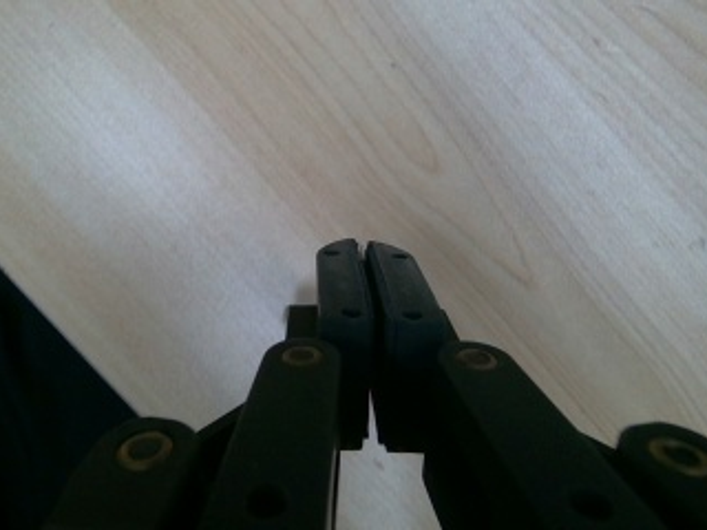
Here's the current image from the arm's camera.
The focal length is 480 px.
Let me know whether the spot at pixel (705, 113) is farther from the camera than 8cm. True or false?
True
